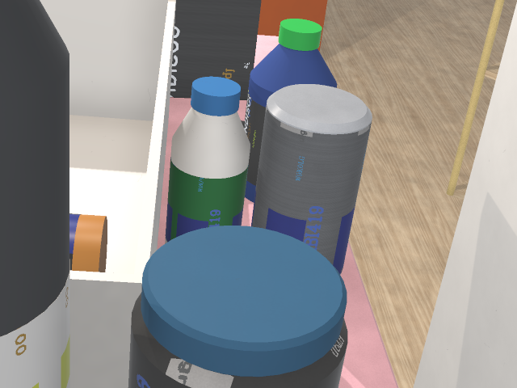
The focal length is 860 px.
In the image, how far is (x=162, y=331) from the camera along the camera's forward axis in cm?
29.1

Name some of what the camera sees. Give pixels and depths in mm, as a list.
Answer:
- bottle (208, 161): 523 mm
- can (312, 166): 514 mm

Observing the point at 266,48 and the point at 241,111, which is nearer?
the point at 241,111

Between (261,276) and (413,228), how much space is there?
5.199 feet

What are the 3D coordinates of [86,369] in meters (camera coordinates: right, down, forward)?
(-0.076, 0.077, 0.377)

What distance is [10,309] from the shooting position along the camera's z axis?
264 mm

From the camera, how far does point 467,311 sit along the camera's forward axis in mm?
1110

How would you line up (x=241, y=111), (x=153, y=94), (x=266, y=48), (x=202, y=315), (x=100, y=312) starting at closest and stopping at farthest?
1. (x=202, y=315)
2. (x=100, y=312)
3. (x=153, y=94)
4. (x=241, y=111)
5. (x=266, y=48)

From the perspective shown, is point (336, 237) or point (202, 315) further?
point (336, 237)

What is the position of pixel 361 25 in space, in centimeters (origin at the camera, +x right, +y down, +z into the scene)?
(36.1, -59.1, 300.6)

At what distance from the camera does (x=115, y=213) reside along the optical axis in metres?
0.615

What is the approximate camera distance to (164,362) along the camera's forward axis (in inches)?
11.56

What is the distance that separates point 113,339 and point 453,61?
2.576 m

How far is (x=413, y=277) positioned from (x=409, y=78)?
1.073m

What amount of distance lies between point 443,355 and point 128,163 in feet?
2.188

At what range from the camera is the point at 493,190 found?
1.046 metres

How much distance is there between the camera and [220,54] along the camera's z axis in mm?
790

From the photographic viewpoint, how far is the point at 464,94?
2556 mm
